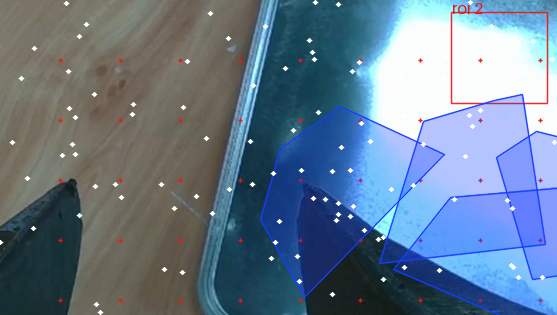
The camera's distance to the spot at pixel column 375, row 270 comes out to 10 cm.
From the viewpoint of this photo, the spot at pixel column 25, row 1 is 26 cm away.
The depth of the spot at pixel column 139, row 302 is 25 cm.
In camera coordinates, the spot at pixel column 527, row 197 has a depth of 26 cm.
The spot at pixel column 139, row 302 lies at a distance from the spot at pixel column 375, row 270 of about 18 cm.
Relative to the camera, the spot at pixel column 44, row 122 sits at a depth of 26 cm.
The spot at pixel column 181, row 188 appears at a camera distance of 26 cm.
